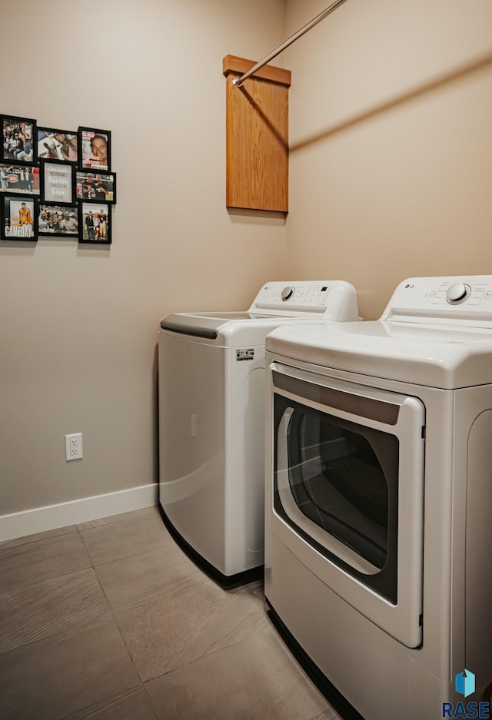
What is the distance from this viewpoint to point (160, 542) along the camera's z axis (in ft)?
6.50

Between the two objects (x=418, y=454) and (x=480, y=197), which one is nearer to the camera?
(x=418, y=454)

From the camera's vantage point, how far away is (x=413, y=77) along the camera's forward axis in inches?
70.2

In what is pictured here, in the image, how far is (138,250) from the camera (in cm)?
218

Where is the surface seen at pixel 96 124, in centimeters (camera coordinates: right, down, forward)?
(-63, -99, 204)

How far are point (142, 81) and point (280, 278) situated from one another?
43.8 inches

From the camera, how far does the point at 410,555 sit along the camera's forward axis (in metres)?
0.92

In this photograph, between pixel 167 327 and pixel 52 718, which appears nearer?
pixel 52 718

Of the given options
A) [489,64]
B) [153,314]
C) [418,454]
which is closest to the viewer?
[418,454]

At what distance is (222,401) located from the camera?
5.21 ft

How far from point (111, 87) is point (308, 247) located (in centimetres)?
112

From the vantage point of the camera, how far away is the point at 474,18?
1550 mm

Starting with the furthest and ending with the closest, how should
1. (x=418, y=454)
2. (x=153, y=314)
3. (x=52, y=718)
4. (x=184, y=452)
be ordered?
1. (x=153, y=314)
2. (x=184, y=452)
3. (x=52, y=718)
4. (x=418, y=454)

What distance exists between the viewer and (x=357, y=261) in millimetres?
2102

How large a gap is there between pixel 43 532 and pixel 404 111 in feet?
7.28

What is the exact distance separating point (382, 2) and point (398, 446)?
5.99 ft

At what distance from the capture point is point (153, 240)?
7.25 feet

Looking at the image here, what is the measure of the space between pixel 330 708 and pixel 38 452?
1.45 m

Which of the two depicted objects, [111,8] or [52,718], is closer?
[52,718]

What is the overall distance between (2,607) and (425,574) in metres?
1.35

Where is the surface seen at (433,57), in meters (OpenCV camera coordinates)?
(0.66, -1.06, 1.70)

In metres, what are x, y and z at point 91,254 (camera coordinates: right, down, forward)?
(-0.66, -0.45, 2.08)

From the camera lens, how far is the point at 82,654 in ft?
4.47
